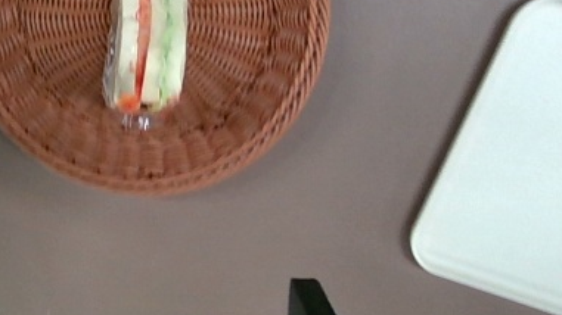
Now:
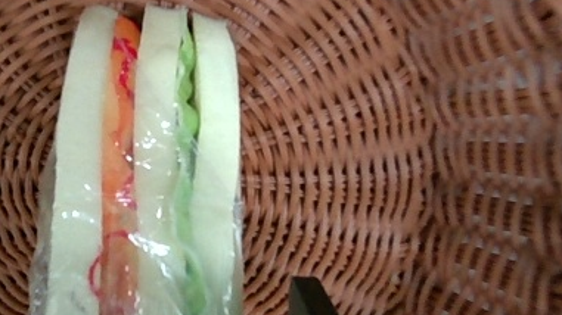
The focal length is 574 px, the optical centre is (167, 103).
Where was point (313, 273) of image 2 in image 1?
[223, 52]
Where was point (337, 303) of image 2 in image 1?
[235, 68]
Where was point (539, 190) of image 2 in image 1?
[300, 2]
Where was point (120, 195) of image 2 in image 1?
out of view
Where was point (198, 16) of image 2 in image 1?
out of view
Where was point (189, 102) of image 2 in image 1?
out of view
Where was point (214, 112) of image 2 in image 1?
out of view
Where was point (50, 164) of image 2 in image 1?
out of view
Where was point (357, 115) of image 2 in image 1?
out of view
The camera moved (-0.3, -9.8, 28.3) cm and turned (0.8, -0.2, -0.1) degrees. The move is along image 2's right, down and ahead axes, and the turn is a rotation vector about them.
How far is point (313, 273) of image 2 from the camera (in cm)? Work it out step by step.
Same point in image 1: (223, 52)
Lens distortion: small
Corrected for the turn = (223, 52) rotated by (-0.8, 0.2, 0.1) degrees = (225, 60)
Parallax in y = 60 - 273 = -213 px
Pixels from centre = 60 - 103 = -43 px
Depth = (focal length * move down - pixels from centre * move ahead) / parallax = (574 * (-9.8) - (-43) * 28.3) / (-213) = (-5625.2 - (-1216.9)) / (-213) = -4408.3 / (-213) = 20.7 cm
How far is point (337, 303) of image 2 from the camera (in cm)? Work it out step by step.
Same point in image 1: (235, 68)
Lens distortion: small
Corrected for the turn = (235, 68) rotated by (-0.8, 0.2, 0.1) degrees = (237, 76)
Parallax in y = 76 - 303 = -227 px
Pixels from centre = 76 - 103 = -27 px
Depth = (focal length * move down - pixels from centre * move ahead) / parallax = (574 * (-9.8) - (-27) * 28.3) / (-227) = (-5625.2 - (-764.1)) / (-227) = -4861.1 / (-227) = 21.4 cm
